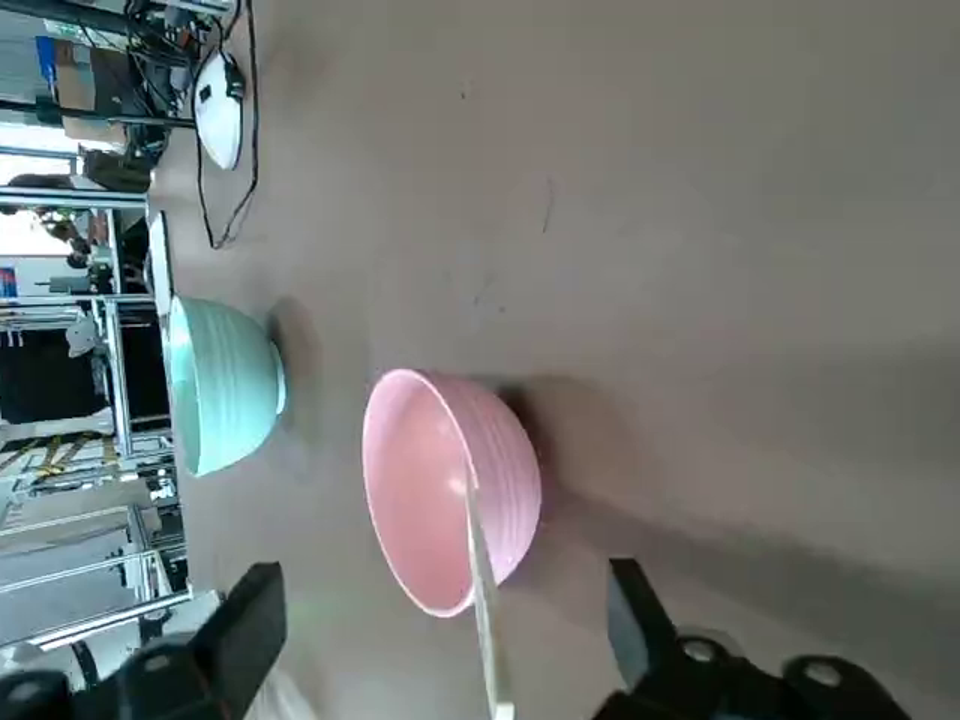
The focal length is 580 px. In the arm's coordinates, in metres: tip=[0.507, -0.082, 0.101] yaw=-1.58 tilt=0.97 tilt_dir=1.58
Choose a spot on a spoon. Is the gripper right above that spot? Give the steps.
Spoon: pixel (480, 572)
Going straight down, the gripper lands at: (697, 486)
Gap right in the picture ≈ -0.022 m
Gap up in the picture ≈ -0.018 m
Picture right, in the arm's axes = (cos(yaw), sin(yaw)) = (cos(-1.58), sin(-1.58)) = (-0.009, -1.000)
Picture up, in the arm's axes = (-sin(yaw), cos(yaw)) = (1.000, -0.009)
Move = gap right * picture right + gap up * picture up = -0.022 * (-0.009, -1.000) + (-0.018) * (1.000, -0.009) = (-0.018, 0.022) m
Goal = tip + move = (0.507, -0.082) + (-0.018, 0.022) = (0.489, -0.060) m
Length of the move = sqrt((-0.018)^2 + 0.022^2) = 0.028 m
Lined up (within 0.02 m)? 0.028 >= 0.02, so no
